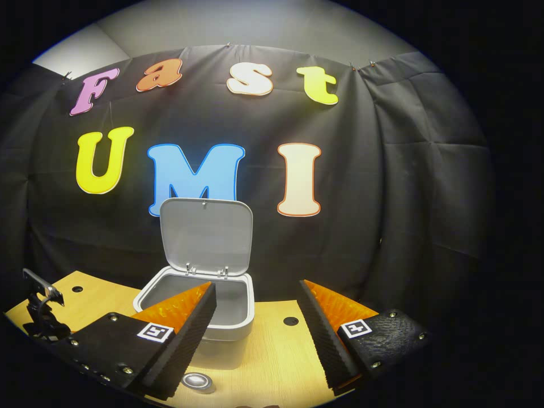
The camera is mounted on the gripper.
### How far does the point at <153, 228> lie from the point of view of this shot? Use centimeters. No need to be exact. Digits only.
54

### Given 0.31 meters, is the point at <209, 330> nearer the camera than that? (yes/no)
Yes

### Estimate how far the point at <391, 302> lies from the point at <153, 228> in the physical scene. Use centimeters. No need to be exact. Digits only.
101

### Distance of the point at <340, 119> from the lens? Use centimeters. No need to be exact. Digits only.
66

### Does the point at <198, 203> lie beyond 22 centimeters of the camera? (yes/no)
Yes

